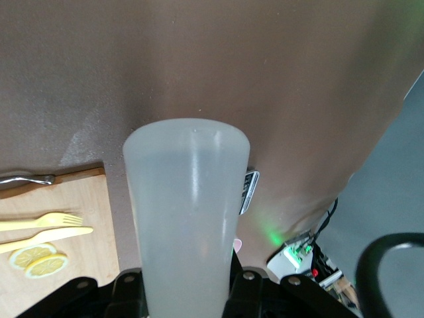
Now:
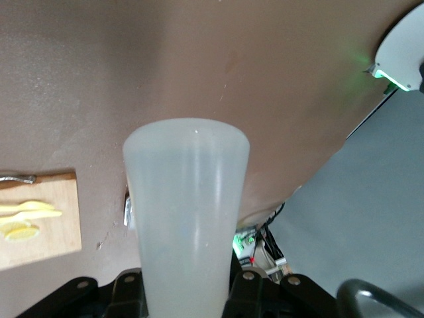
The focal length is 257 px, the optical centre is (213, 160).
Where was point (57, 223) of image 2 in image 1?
[88, 246]
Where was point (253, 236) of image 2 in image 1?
[309, 244]
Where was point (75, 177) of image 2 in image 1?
[104, 172]
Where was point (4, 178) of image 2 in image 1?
[13, 179]
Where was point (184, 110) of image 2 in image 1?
[230, 61]
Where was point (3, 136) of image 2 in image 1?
[4, 109]
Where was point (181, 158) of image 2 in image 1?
moved
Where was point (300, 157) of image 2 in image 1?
[355, 130]
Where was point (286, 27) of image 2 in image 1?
out of view
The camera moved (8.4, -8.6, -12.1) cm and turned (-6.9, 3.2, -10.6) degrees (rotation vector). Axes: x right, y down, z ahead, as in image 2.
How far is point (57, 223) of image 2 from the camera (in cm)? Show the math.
In image 1: (88, 246)
Lens distortion: small
With the camera's turn undone = (88, 246) rotated by (6.9, -3.2, 10.6) degrees = (62, 189)
Disparity in y = 189 - 223 = -34 px
Pixels from centre = 189 - 160 = 29 px
Depth = (focal length × move down - pixels from centre × move ahead) / disparity = (257 × (-8.6) - 29 × (-12.1)) / (-34) = (-2210.2 - (-350.9)) / (-34) = -1859.3 / (-34) = 54.7 cm
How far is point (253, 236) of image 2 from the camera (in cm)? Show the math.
In image 1: (309, 244)
Lens distortion: small
With the camera's turn undone = (309, 244) rotated by (6.9, -3.2, 10.6) degrees = (277, 224)
Disparity in x = 277 - 253 = 24 px
Pixels from centre = 277 - 213 = 64 px
Depth = (focal length × move right - pixels from centre × move ahead) / disparity = (257 × 8.4 - 64 × (-12.1)) / 24 = (2158.8 - (-774.4)) / 24 = 2933.2 / 24 = 122.2 cm
